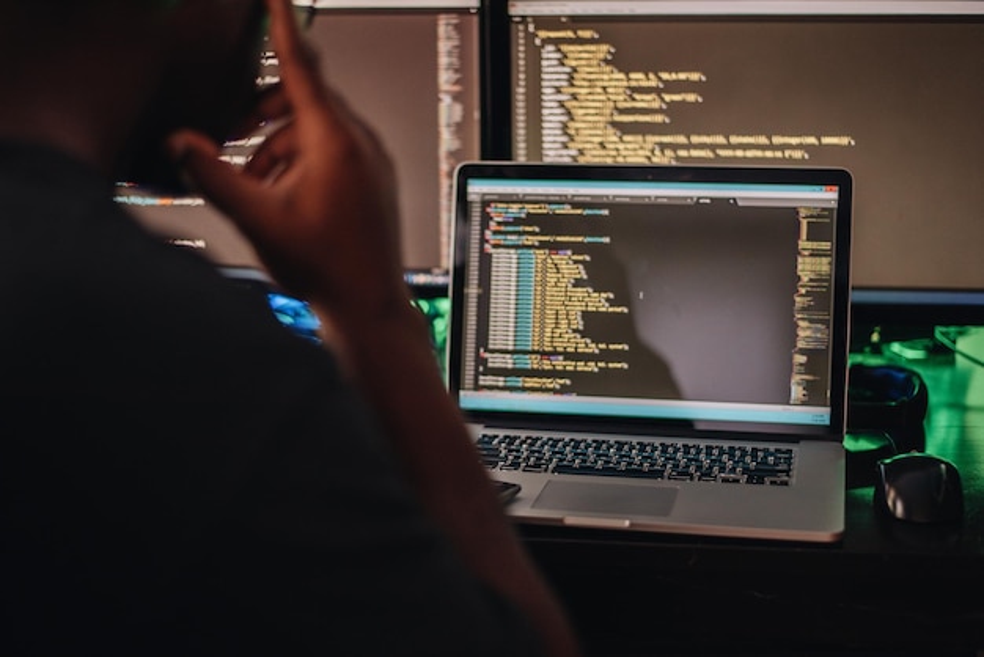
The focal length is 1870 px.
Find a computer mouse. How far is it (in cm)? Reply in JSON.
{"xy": [918, 489], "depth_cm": 145.9}
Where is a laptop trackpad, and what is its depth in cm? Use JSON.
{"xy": [605, 499], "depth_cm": 147.5}
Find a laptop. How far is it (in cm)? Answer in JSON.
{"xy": [656, 345], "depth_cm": 167.3}
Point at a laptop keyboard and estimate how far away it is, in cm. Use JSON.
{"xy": [638, 459], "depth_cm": 158.1}
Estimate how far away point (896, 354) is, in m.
1.903
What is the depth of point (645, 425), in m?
1.667
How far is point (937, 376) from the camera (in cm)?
189.2
